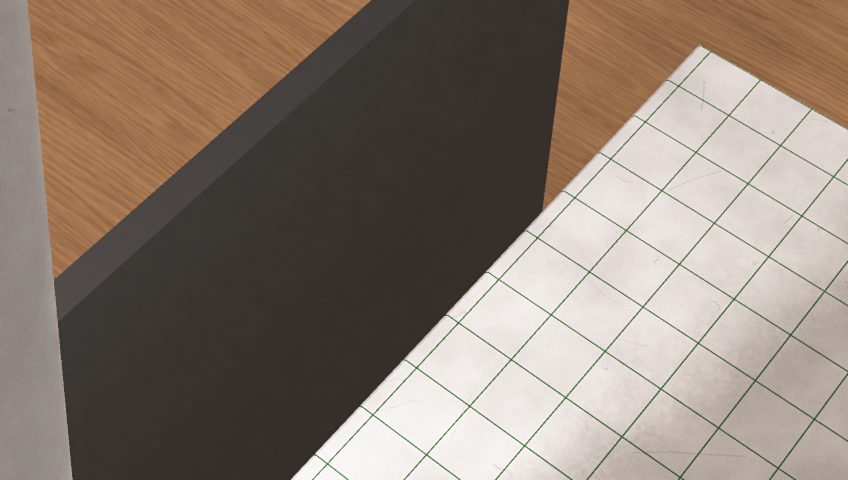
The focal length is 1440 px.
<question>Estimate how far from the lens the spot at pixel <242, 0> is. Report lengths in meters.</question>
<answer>2.250 m</answer>
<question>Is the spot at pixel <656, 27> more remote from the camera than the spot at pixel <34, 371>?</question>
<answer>Yes</answer>
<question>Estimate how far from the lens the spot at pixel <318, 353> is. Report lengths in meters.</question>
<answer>1.024 m</answer>
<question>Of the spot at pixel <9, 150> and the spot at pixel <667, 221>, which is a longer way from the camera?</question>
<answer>The spot at pixel <667, 221></answer>
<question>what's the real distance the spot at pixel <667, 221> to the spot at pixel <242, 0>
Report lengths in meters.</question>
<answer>1.480 m</answer>
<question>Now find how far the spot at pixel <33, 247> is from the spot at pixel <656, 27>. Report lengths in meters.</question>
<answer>2.054 m</answer>
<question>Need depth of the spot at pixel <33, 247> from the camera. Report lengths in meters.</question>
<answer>0.240 m</answer>
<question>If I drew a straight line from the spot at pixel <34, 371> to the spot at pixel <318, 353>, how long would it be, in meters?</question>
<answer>0.764 m</answer>
